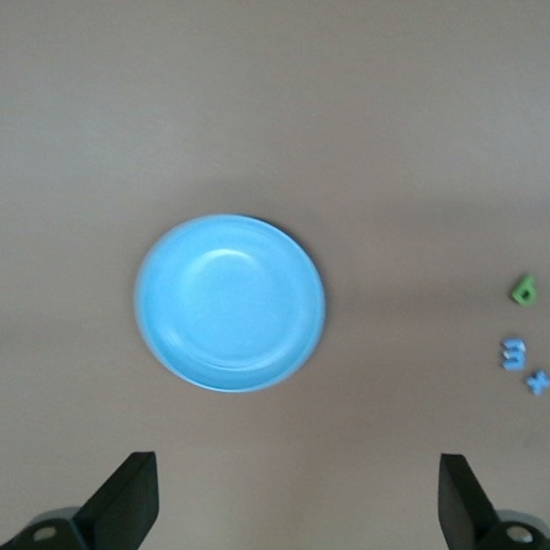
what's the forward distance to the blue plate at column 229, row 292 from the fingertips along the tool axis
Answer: 37.8 centimetres ahead.
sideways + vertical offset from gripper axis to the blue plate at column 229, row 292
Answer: It's 10.1 centimetres left and 3.9 centimetres up.
